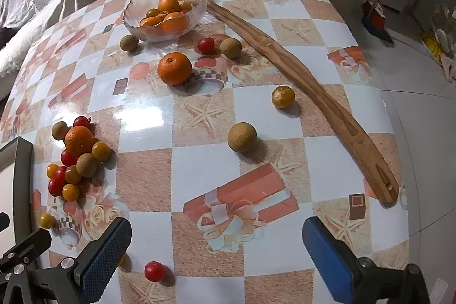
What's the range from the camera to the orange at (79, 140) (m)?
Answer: The depth is 0.191 m.
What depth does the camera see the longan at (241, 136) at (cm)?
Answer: The depth is 17.3 cm.
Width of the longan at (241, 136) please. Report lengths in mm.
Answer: I'd estimate 27 mm.
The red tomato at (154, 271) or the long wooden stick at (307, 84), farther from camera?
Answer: The long wooden stick is more distant.
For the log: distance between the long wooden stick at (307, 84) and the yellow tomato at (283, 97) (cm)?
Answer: roughly 3.8 cm
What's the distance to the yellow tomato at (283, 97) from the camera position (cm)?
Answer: About 18.2 cm.
